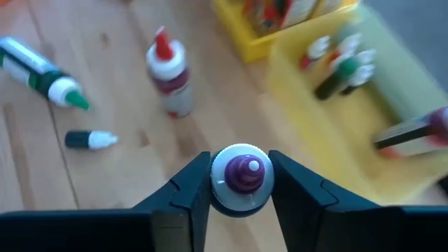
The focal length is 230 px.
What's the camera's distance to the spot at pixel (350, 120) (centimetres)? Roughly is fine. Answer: 27
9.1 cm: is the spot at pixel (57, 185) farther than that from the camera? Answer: yes
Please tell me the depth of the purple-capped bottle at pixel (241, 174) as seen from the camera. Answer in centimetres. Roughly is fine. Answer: 8
